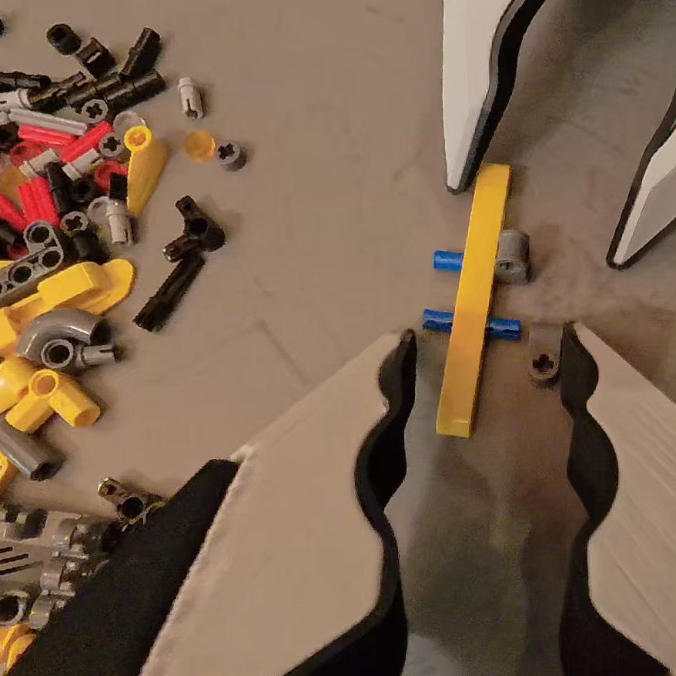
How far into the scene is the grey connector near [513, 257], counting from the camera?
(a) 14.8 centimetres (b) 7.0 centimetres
(a)
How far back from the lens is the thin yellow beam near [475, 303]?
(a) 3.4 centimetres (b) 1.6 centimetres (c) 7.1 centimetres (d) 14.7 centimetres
(d)
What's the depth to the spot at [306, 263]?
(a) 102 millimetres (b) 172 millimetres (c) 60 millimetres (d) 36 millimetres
(b)
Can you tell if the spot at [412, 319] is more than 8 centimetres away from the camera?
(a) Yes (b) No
(a)
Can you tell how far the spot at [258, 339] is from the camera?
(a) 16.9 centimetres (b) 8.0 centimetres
(a)
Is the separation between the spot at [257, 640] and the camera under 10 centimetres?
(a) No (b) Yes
(b)
